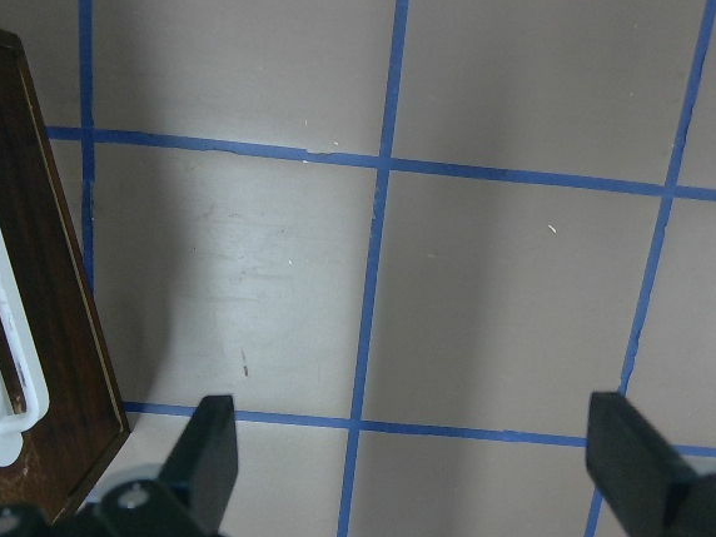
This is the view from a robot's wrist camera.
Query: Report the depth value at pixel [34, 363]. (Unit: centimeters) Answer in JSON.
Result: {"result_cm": 35.1}
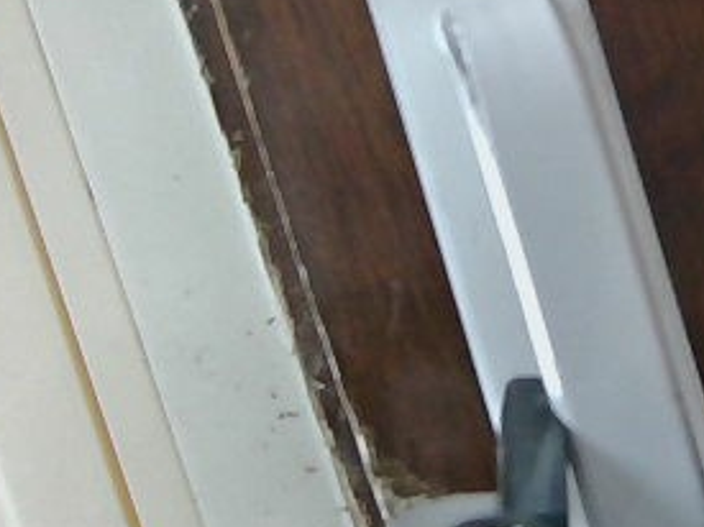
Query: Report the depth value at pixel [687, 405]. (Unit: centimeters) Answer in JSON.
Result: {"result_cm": 14.2}
